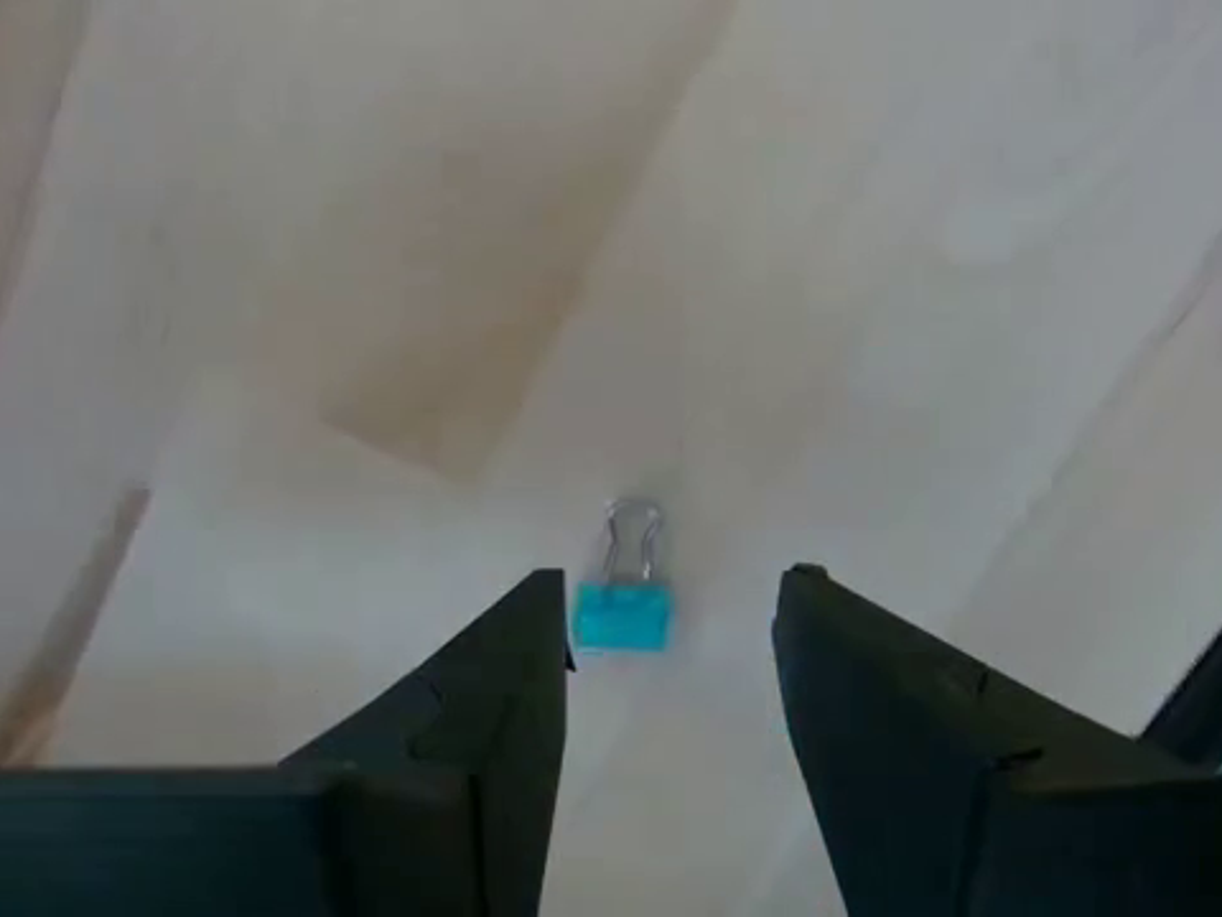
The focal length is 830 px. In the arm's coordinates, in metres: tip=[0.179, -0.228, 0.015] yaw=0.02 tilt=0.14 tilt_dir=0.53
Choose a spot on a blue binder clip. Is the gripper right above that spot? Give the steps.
Blue binder clip: at (622, 612)
Going straight down, the gripper lands at: (648, 529)
Error right in the picture ≈ -0.005 m
Error up in the picture ≈ -0.014 m
Picture right, in the arm's axes = (cos(yaw), sin(yaw)) = (cos(0.02), sin(0.02)) = (1.000, 0.020)
Picture up, in the arm's axes = (-sin(yaw), cos(yaw)) = (-0.020, 1.000)
Move = error right × picture right + error up × picture up = -0.005 × (1.000, 0.020) + (-0.014) × (-0.020, 1.000) = (-0.005, -0.014) m
New position = tip + move = (0.179, -0.228) + (-0.005, -0.014) = (0.174, -0.242) m
Distance to move = √((-0.005)² + (-0.014)²) = 0.015 m
Lined up (within 0.02 m)? 0.015 < 0.02, so yes
